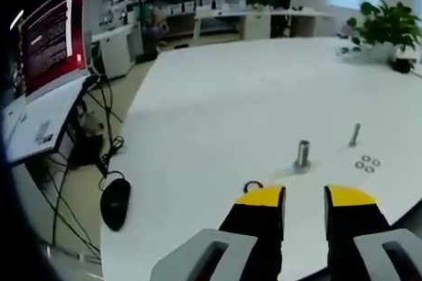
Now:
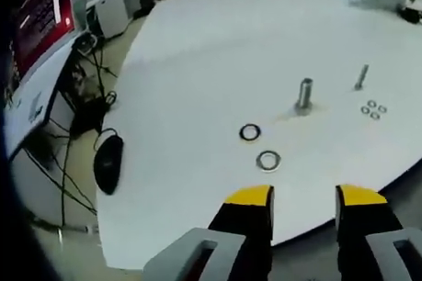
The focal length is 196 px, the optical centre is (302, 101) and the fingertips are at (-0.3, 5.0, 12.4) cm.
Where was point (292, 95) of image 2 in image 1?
[291, 155]
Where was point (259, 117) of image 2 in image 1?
[261, 173]
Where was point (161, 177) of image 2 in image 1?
[167, 222]
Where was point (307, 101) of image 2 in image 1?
[305, 160]
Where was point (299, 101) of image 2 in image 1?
[298, 160]
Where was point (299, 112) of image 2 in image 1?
[298, 170]
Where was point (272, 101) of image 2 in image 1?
[271, 157]
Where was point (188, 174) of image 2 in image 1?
[193, 222]
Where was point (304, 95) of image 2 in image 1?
[302, 155]
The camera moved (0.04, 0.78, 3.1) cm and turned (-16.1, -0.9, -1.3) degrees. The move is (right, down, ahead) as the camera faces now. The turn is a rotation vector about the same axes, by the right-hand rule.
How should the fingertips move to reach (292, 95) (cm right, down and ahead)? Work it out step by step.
Match in image 1: (291, 155)
Lens distortion: small
With the camera's turn undone = (291, 155) rotated by (16.1, 0.9, 1.3) degrees = (294, 98)
Shift in y = 98 - 95 = 3 px, too small to triangulate
Depth by eye: about 37.4 cm
Right of the camera: about -1.8 cm
Down from the camera: about -1.0 cm
From the fingertips = (right, down, depth) - fingertips = (-1.8, -1.0, 37.4) - (-0.3, 5.0, 12.4) = (-1.5, -6.0, 25.0) cm
Would the fingertips close on that exact spot? no
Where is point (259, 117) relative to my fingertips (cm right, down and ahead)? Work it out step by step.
Match in image 1: (261, 173)
Lens distortion: small
With the camera's turn undone = (261, 173) rotated by (16.1, 0.9, 1.3) degrees = (266, 114)
Shift in x = 266 - 259 = 7 px, too small to triangulate
Depth by eye: about 33.1 cm
Right of the camera = (x - centre x) * depth / focal length = (259 - 302) * 33.1 / 196 = -7.3 cm
Down from the camera = (y - centre y) * depth / focal length = (117 - 101) * 33.1 / 196 = 2.7 cm
From the fingertips = (right, down, depth) - fingertips = (-7.3, 2.7, 33.1) - (-0.3, 5.0, 12.4) = (-7.0, -2.3, 20.7) cm
Would the fingertips close on that exact spot? no
